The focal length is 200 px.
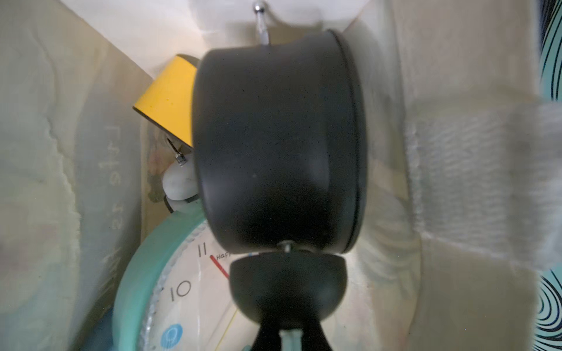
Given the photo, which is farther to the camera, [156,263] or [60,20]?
[156,263]

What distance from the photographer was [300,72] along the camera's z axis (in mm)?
67

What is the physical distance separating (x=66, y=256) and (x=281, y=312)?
0.428ft

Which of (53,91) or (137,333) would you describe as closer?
(53,91)

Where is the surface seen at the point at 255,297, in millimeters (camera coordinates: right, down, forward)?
(-10, 39, 66)

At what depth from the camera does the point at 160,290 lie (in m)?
0.114

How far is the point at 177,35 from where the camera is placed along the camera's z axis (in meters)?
0.106

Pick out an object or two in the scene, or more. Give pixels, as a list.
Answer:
- mint clock (182, 289)
- black twin-bell alarm clock (278, 145)

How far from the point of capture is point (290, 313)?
6.4 centimetres

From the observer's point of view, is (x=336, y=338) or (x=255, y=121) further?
(x=336, y=338)

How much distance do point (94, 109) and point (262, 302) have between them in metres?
0.131

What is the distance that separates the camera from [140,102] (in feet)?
0.365

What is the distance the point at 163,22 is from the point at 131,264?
12.7 centimetres

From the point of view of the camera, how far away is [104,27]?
0.317 feet

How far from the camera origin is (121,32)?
10.2cm

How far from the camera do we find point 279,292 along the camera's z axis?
0.065m

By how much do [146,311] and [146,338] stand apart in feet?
0.055

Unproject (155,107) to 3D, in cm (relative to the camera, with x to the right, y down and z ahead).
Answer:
(-7.4, -3.5, 11.1)
